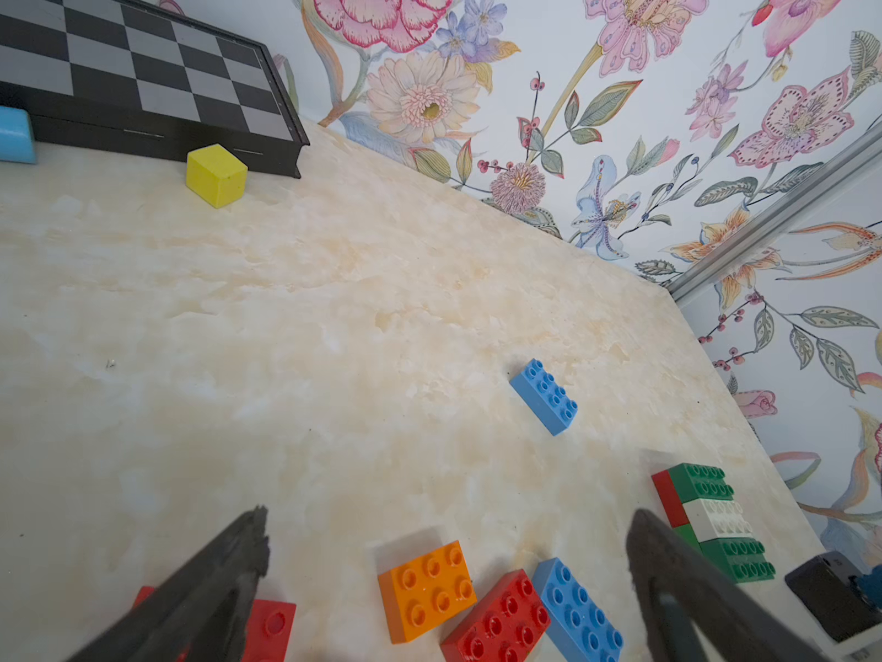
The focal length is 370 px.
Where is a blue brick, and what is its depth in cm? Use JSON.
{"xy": [584, 635], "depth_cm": 23.4}
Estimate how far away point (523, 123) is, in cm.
50.8
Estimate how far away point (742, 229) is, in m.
0.712
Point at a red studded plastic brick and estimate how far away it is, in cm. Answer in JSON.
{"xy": [499, 633], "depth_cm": 20.9}
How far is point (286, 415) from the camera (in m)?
0.238
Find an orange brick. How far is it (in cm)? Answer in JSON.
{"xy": [426, 591], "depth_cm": 20.4}
